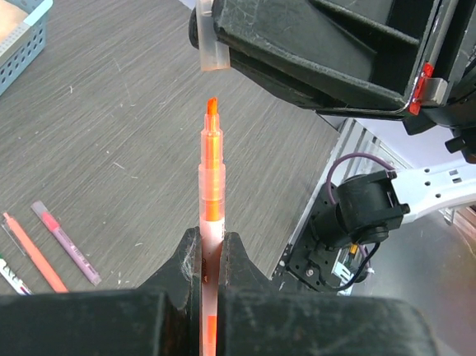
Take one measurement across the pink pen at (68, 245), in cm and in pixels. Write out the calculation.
Real size ≈ 11.8 cm
Opposite edges: (35, 203), (98, 282)
Apparent size = √((98 - 35)² + (282 - 203)²) = 101 px
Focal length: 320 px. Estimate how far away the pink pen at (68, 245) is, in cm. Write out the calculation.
Depth = focal length · real size / apparent size = 320 · 11.8 / 101 = 37.4 cm
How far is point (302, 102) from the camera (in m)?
0.152
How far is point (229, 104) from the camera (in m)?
0.575
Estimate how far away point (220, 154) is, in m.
0.115
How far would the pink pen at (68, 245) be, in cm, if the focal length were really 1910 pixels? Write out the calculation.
Depth = focal length · real size / apparent size = 1910 · 11.8 / 101 = 223.1 cm
